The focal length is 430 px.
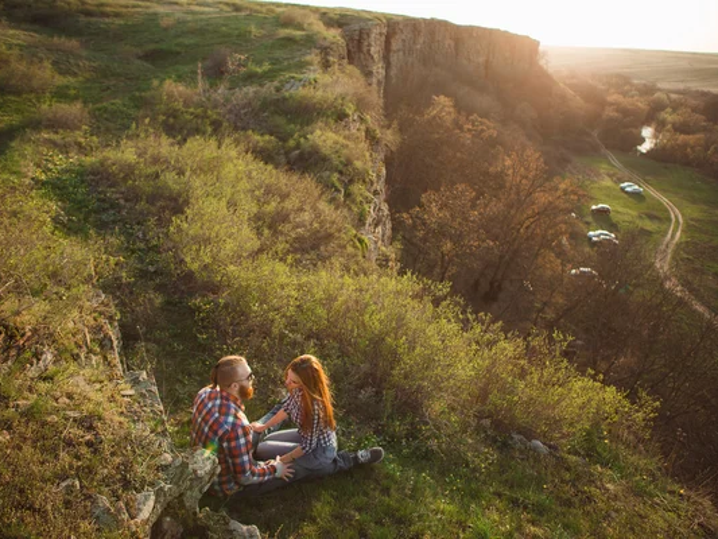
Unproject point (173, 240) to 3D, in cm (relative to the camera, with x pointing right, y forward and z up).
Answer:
(-329, 742, 51)

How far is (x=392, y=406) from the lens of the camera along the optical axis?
20.3 feet

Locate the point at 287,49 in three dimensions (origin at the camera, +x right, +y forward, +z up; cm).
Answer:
(-345, 2042, 1060)

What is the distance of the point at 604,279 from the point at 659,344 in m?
4.26

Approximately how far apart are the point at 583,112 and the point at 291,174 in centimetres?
6001

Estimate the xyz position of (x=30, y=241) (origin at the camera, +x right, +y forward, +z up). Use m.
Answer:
(-4.06, 5.12, 0.34)

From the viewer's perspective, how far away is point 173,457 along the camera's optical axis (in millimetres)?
3565

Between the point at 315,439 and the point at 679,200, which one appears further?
the point at 679,200

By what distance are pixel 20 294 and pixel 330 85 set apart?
1442cm

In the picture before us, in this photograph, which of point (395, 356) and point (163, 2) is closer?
point (395, 356)

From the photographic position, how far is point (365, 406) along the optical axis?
6.07m

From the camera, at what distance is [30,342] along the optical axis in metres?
3.82

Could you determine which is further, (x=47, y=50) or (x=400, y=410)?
(x=47, y=50)

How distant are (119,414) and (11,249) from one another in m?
2.47

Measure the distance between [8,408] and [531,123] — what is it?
57798mm

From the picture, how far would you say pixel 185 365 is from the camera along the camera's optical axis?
5821mm

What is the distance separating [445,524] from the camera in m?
4.62

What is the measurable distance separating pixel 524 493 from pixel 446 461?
1.04 m

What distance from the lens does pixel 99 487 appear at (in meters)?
3.03

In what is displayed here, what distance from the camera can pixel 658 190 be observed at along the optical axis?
49761 mm

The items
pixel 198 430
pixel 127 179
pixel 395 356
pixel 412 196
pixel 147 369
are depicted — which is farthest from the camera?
pixel 412 196

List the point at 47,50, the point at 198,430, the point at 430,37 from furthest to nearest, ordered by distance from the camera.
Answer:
the point at 430,37 → the point at 47,50 → the point at 198,430

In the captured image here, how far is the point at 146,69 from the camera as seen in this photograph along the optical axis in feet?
56.4
